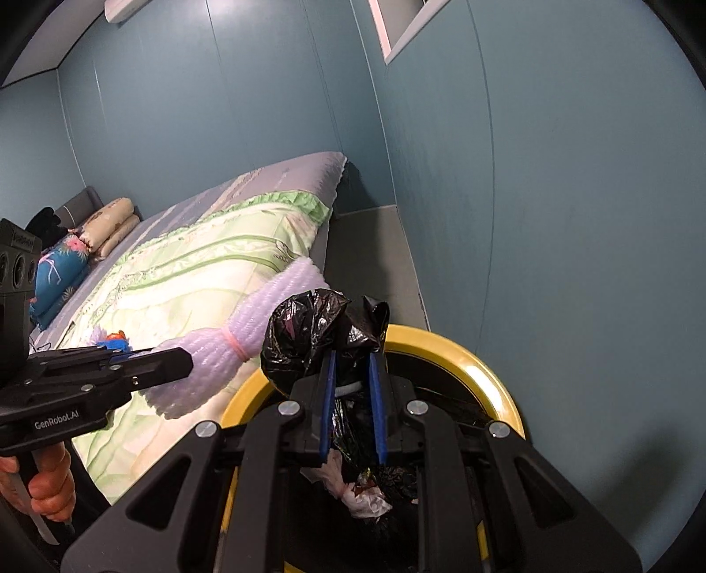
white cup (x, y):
Not in view
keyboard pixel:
Not visible
